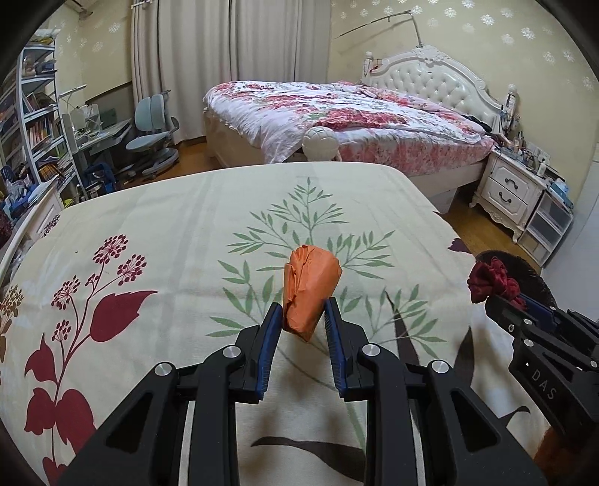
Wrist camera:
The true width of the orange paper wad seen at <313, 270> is 2 centimeters.
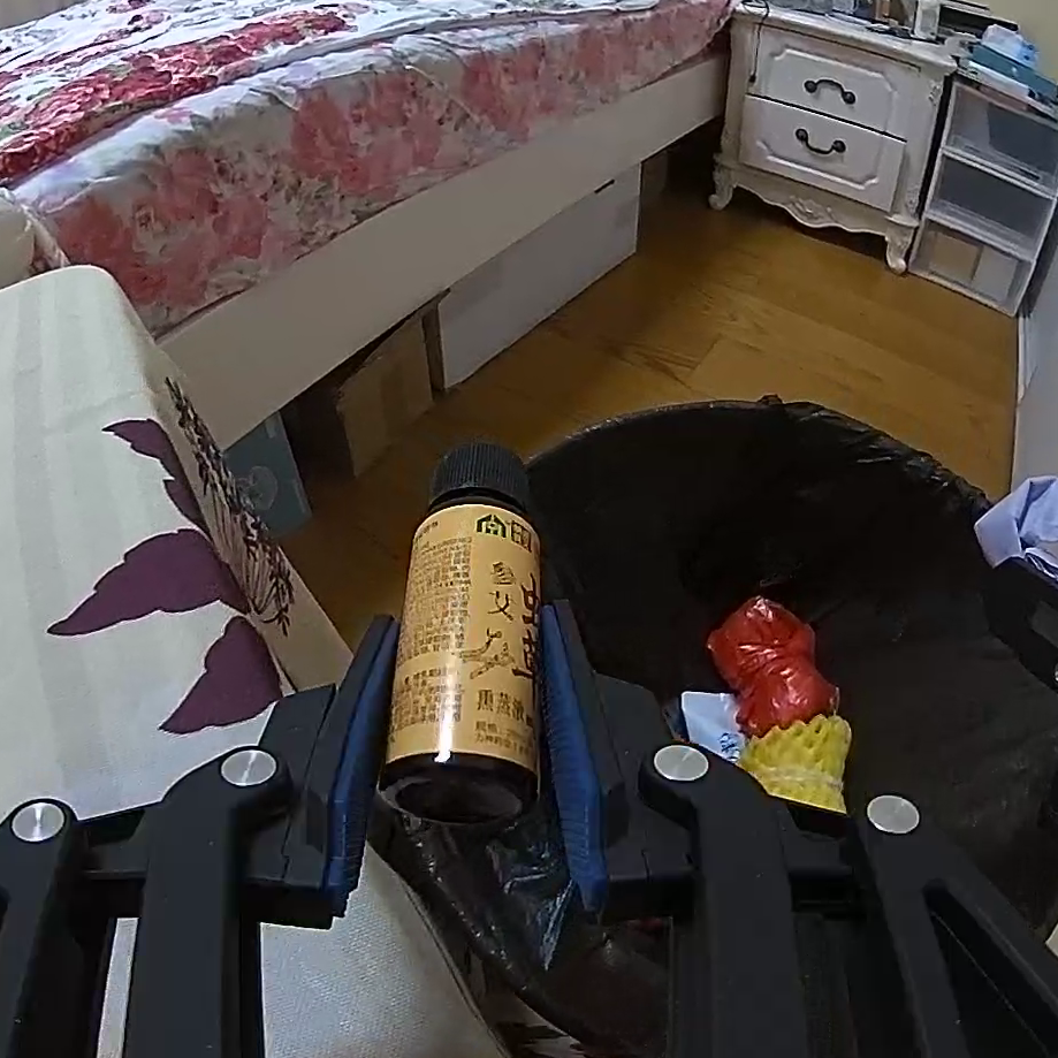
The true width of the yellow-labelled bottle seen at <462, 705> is 2 centimeters.
